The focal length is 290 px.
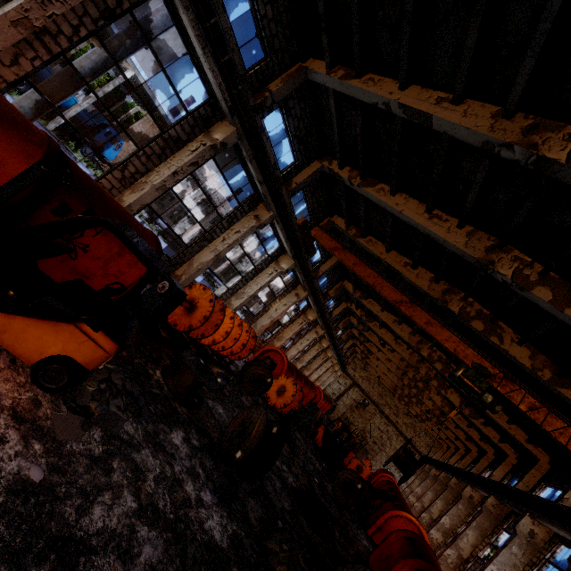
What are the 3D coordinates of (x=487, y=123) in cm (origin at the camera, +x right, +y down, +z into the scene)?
(508, -407, 718)

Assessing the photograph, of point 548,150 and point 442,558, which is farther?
point 442,558

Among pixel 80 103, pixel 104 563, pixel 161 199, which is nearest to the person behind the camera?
pixel 104 563

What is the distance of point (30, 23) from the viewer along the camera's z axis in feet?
19.6

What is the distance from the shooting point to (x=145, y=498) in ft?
14.1

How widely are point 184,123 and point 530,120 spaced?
32.5 ft

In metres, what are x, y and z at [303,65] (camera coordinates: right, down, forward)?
(0.68, -8.21, 10.66)

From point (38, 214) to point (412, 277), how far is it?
15.1 meters

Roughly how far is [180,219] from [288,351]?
46.7 m

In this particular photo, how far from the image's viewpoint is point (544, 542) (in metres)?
12.7

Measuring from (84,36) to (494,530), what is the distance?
27.9 meters

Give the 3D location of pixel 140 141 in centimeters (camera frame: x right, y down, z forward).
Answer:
(-1635, -1624, 3219)

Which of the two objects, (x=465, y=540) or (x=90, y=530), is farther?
(x=465, y=540)

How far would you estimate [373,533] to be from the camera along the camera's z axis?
1388 cm

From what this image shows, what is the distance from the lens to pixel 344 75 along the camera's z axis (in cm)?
970

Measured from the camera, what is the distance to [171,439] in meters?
5.97

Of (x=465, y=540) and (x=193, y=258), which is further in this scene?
(x=465, y=540)

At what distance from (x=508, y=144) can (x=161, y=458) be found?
398 inches

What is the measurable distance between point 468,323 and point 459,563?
14322 mm

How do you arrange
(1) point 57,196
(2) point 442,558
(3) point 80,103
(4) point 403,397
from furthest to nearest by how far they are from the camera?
1. (4) point 403,397
2. (3) point 80,103
3. (2) point 442,558
4. (1) point 57,196

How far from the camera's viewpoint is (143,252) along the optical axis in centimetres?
437

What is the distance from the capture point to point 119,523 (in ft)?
12.1

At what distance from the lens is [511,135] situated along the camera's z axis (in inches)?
269
